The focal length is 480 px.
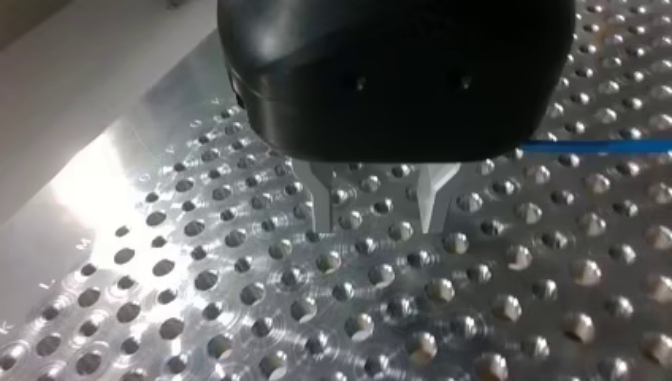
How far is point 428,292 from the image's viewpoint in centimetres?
15.5

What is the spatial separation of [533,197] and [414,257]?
5.0 centimetres

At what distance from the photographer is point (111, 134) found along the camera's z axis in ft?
0.829

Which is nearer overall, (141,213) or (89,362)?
(89,362)

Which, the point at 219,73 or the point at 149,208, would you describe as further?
the point at 219,73

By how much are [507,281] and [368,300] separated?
4.4 cm

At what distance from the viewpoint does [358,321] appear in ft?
0.499

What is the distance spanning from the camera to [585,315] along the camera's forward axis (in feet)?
0.461

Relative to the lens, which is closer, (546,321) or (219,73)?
(546,321)

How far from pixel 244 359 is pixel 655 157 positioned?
0.528 feet

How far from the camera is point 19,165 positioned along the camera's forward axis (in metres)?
0.248

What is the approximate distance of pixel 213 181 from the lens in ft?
0.695

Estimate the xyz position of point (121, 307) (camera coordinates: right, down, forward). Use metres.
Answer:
(-0.079, 0.036, 0.173)

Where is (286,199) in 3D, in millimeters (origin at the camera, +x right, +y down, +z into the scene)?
(-23, -3, 196)

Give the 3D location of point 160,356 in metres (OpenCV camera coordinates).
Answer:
(-0.058, 0.049, 0.156)

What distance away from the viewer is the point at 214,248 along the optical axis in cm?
18.5

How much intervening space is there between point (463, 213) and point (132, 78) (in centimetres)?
22.5

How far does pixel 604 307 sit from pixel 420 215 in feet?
0.209

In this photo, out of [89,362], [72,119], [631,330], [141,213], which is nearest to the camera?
[631,330]

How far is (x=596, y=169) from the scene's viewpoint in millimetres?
178

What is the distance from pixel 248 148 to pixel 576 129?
5.56 inches

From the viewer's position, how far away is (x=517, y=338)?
0.139m

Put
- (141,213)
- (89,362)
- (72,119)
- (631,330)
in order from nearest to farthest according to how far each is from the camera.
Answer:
(631,330) < (89,362) < (141,213) < (72,119)
